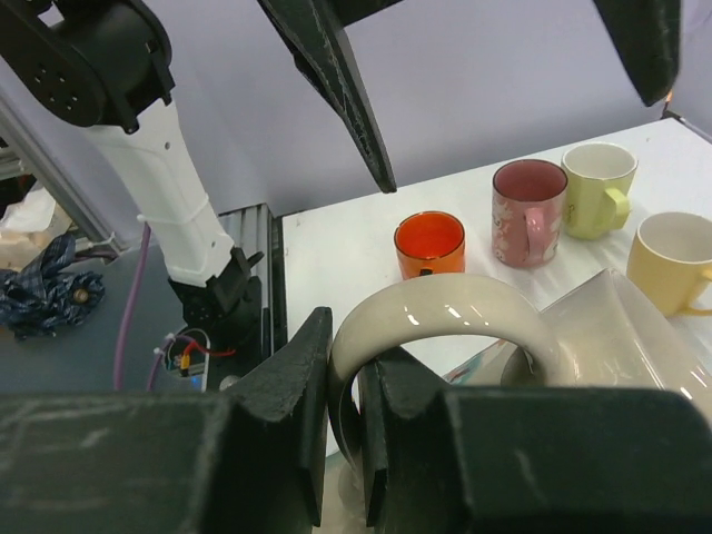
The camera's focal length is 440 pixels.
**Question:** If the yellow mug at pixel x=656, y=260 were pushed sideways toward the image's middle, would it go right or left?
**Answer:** left

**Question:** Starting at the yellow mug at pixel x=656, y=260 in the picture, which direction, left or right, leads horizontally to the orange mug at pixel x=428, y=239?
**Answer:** left

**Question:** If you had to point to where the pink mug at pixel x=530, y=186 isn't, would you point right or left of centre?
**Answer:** left

